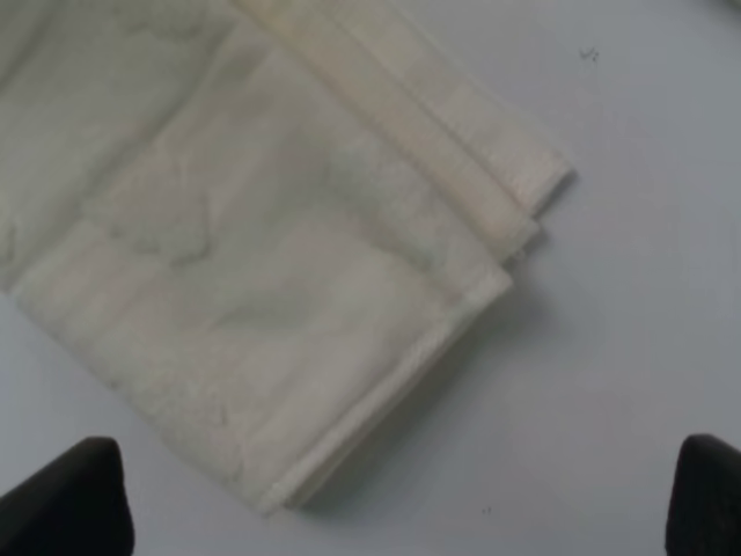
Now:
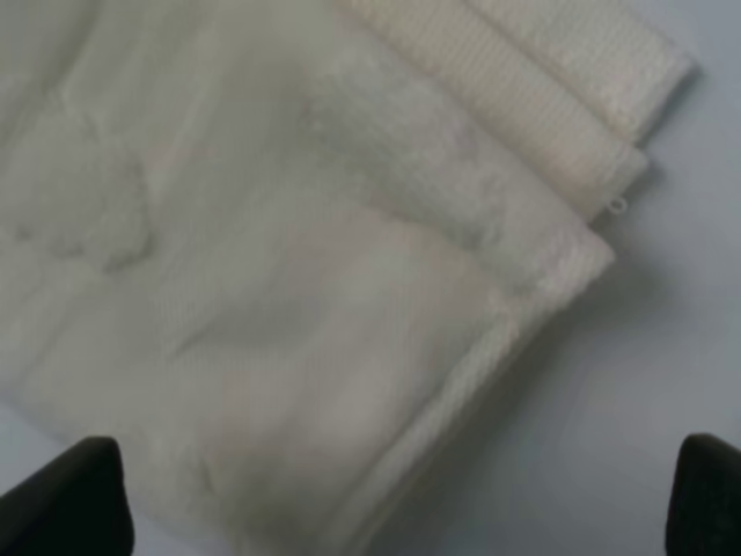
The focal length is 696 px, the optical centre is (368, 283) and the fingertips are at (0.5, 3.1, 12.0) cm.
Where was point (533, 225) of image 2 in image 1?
[465, 258]
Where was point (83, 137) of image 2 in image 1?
[169, 174]
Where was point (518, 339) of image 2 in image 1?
[449, 336]
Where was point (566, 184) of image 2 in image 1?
[487, 236]
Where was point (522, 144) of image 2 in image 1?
[461, 207]
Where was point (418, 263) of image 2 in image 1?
[389, 278]
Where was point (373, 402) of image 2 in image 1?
[348, 370]
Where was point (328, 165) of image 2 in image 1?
[336, 209]
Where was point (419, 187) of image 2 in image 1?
[395, 227]
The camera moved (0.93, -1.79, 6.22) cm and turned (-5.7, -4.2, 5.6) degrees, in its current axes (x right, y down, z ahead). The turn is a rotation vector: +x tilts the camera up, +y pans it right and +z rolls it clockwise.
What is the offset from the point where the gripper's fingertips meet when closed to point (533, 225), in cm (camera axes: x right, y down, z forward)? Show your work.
Match in image 1: (465, 258)
Lens distortion: small
With the camera's turn undone = (465, 258) rotated by (5.7, 4.2, -5.6) degrees = (512, 175)
Disparity in y = 175 - 225 = -50 px
Pixels from centre = 175 - 283 = -108 px
Depth = (focal length * move down - pixels from centre * move ahead) / disparity = (696 * (-1.79) - (-108) * 6.22) / (-50) = (-1245.84 - (-671.76)) / (-50) = -574.08 / (-50) = 11.5 cm
Right of the camera = (x - centre x) * depth / focal length = (533 - 368) * 11.5 / 696 = 2.7 cm
Down from the camera = (y - centre y) * depth / focal length = (225 - 283) * 11.5 / 696 = -1.0 cm
From the fingertips = (right, down, depth) - fingertips = (2.7, -1.0, 11.5) - (0.5, 3.1, 12.0) = (2.2, -4.1, -0.5) cm
Would closing now pinch that exact spot? no
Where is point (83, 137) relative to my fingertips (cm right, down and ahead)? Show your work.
Match in image 1: (169, 174)
Lens distortion: small
With the camera's turn undone = (169, 174) rotated by (5.7, 4.2, -5.6) degrees = (207, 122)
Disparity in x = 207 - 83 = 124 px
Pixels from centre = 207 - 368 = -161 px
Depth = (focal length * move right - pixels from centre * move ahead) / disparity = (696 * 0.93 - (-161) * 6.22) / 124 = (647.28 - (-1001.42)) / 124 = 1648.7 / 124 = 13.3 cm
Right of the camera = (x - centre x) * depth / focal length = (83 - 368) * 13.3 / 696 = -5.4 cm
Down from the camera = (y - centre y) * depth / focal length = (137 - 283) * 13.3 / 696 = -2.8 cm
From the fingertips = (right, down, depth) - fingertips = (-5.4, -2.8, 13.3) - (0.5, 3.1, 12.0) = (-5.9, -5.9, 1.3) cm
Would closing now pinch that exact spot? no
